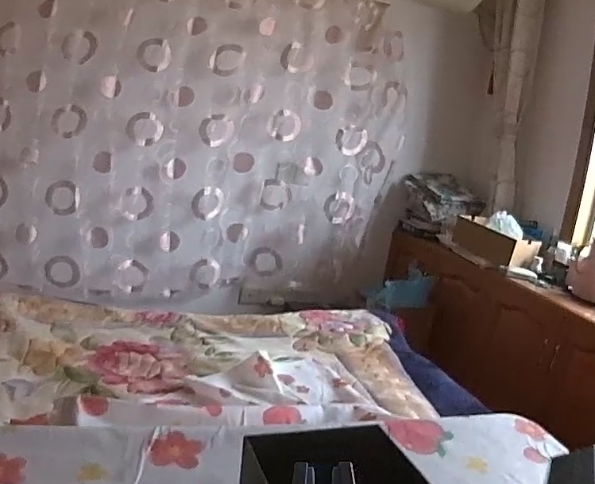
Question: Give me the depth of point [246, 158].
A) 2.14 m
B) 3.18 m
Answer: A

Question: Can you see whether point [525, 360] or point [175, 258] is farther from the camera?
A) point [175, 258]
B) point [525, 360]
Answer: A

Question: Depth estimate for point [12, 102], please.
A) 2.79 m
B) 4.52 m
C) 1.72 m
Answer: C

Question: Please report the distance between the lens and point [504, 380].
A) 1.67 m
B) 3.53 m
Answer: A

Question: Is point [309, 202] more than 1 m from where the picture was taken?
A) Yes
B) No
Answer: A

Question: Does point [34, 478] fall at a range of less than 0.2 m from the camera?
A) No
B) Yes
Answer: A

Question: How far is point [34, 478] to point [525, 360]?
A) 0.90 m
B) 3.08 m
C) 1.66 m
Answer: C

